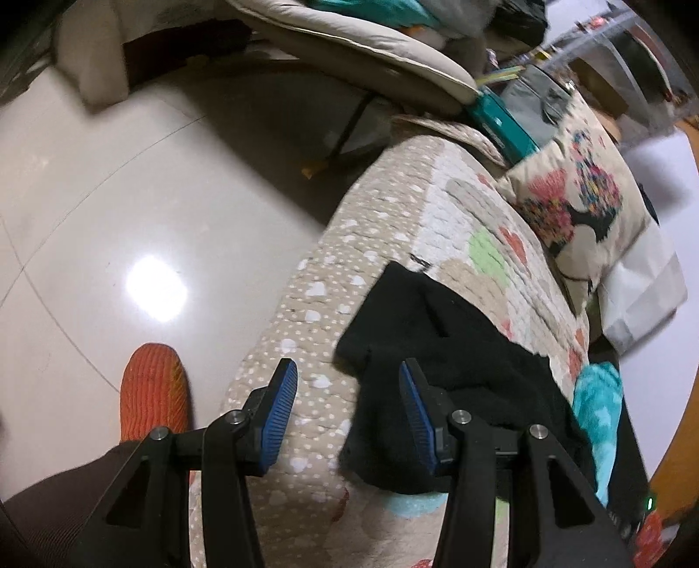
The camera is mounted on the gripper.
If I'm looking through this camera, how far away is the spot at (x=345, y=218)?
A. 649 millimeters
B. 434 millimeters
C. 290 millimeters
D. 194 millimeters
Answer: C. 290 millimeters
Need to know the nearer one: the spot at (x=411, y=478) or the spot at (x=553, y=186).
A. the spot at (x=553, y=186)
B. the spot at (x=411, y=478)
Answer: B. the spot at (x=411, y=478)
Which object lies further away from the lens, the spot at (x=298, y=221) or the spot at (x=416, y=160)?
A. the spot at (x=416, y=160)
B. the spot at (x=298, y=221)
Answer: B. the spot at (x=298, y=221)
Can you tell how far the spot at (x=331, y=202) is from the camera?
A. 430 millimeters
B. 268 millimeters
C. 690 millimeters
D. 167 millimeters
Answer: C. 690 millimeters
what is distance between the spot at (x=416, y=160) and the spot at (x=331, y=202)
A. 189 millimeters
B. 375 millimeters
C. 745 millimeters
D. 95 millimeters
Answer: B. 375 millimeters
